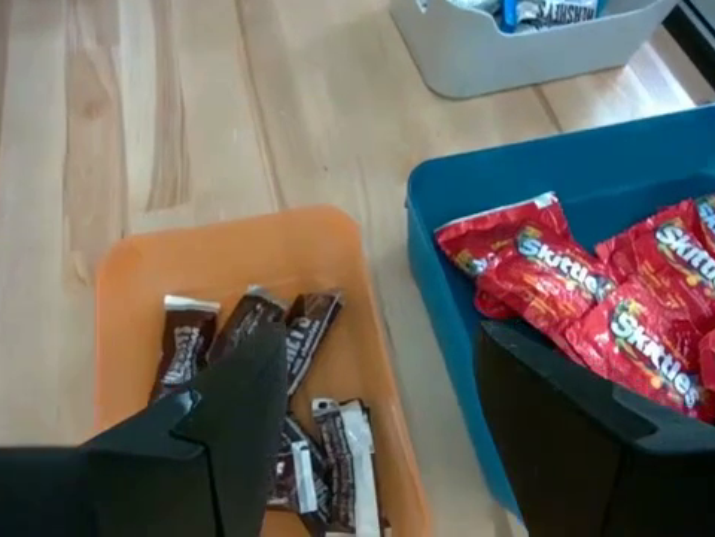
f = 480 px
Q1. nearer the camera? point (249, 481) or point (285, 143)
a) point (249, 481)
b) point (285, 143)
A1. a

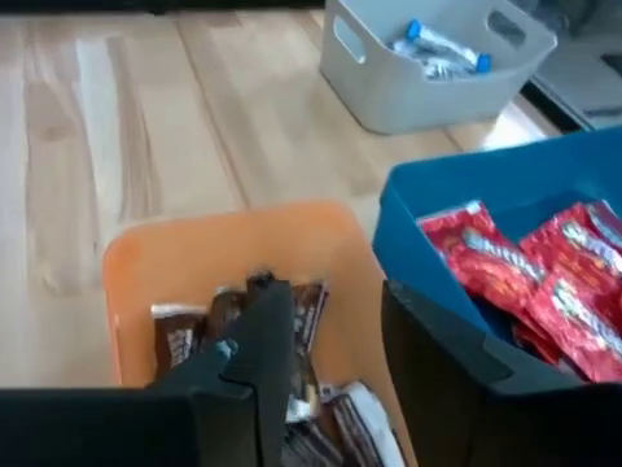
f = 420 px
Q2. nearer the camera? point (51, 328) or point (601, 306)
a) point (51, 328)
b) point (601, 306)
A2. a

